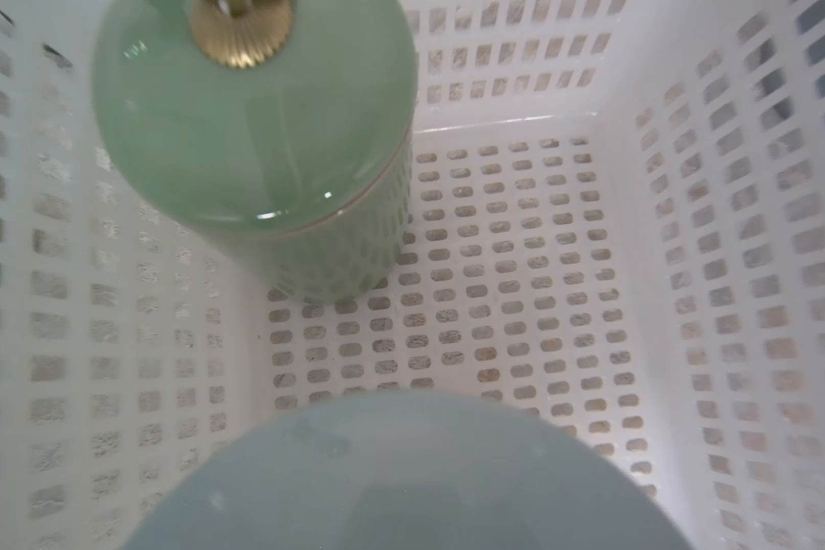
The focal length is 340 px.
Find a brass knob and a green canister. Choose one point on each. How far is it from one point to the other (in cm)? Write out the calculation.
Brass knob: at (239, 30), depth ~ 6.9 cm
Green canister: at (256, 99), depth ~ 7.1 cm
Offset across the image ~ 1.2 cm
Depth offset = 7.1 - 6.9 = 0.2 cm
Straight-line distance = sqrt(offset across the image**2 + depth offset**2) = sqrt(1.2**2 + 0.2**2) = 1.2 cm
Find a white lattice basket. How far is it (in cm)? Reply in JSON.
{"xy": [656, 272], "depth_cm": 15.9}
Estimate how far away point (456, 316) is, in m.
0.157
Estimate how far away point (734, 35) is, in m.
0.121
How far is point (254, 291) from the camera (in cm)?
15.6
